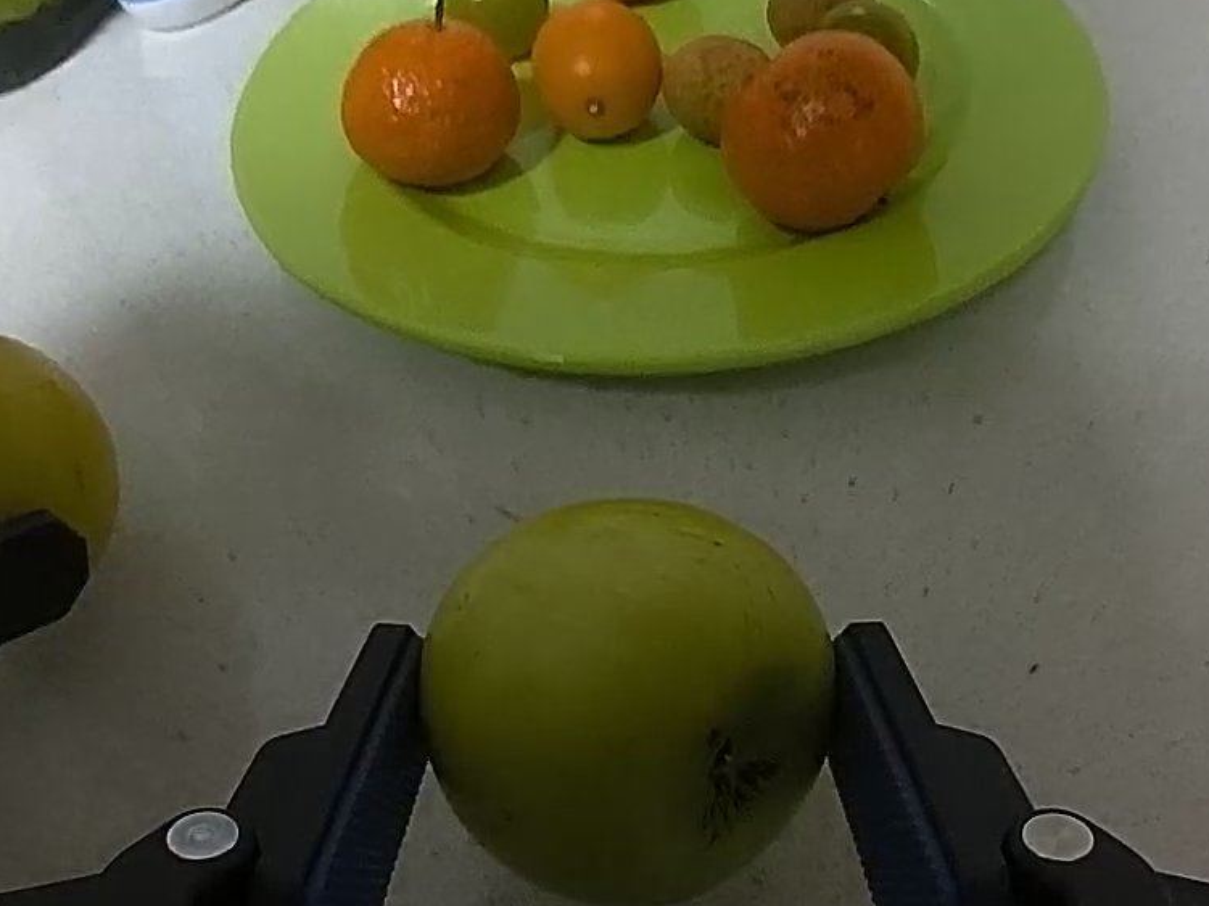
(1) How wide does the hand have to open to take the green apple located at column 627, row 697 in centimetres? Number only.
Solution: 4.5
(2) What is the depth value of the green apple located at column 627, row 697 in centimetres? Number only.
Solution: 9.5
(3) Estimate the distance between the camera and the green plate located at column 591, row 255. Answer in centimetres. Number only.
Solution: 20.9
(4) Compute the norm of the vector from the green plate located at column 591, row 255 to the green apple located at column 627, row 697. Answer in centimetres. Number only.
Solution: 12.8
